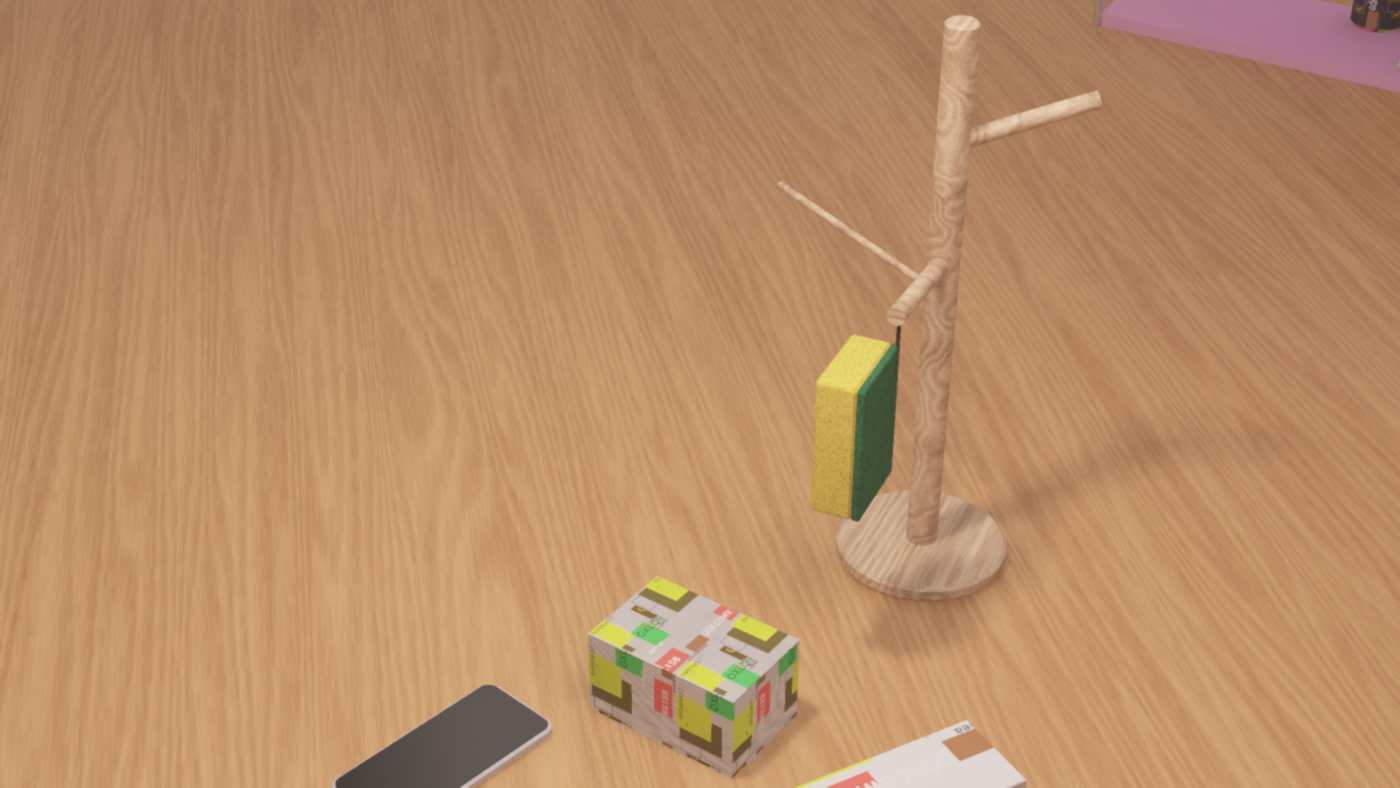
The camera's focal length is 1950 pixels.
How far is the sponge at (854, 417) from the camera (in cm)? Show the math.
Actual size: about 12.7 cm
Opposite edges: (848, 518), (860, 336)
Apparent size = sqrt((860 - 848)^2 + (518 - 336)^2) = 182 px
Depth = focal length * actual size / apparent size = 1950 * 12.7 / 182 = 136.1 cm
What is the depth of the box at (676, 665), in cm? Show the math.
Actual size: about 15.1 cm
Opposite edges: (597, 626), (789, 721)
Apparent size = sqrt((789 - 597)^2 + (721 - 626)^2) = 214 px
Depth = focal length * actual size / apparent size = 1950 * 15.1 / 214 = 137.6 cm
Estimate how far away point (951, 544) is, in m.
1.540
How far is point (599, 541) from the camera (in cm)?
156.5
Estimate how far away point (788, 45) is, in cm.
245.4
